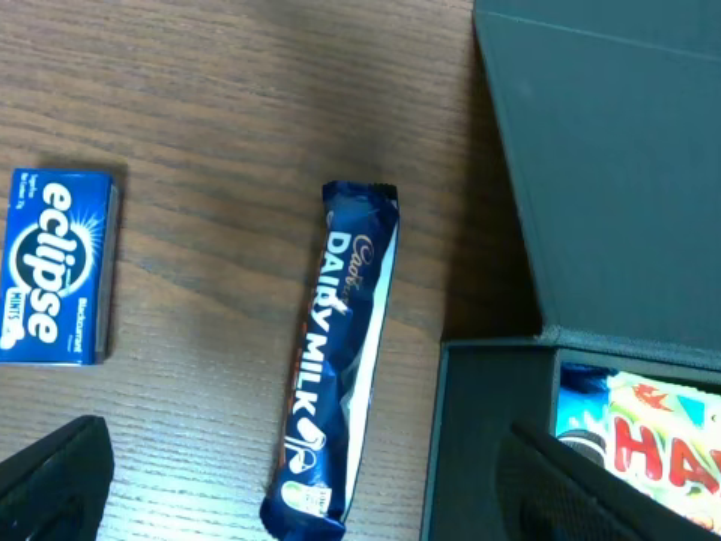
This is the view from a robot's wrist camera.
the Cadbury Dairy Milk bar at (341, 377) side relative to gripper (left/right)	right
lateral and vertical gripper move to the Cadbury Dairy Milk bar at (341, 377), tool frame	right 0.017 m and down 0.049 m
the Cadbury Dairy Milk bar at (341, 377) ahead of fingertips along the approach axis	0.082 m
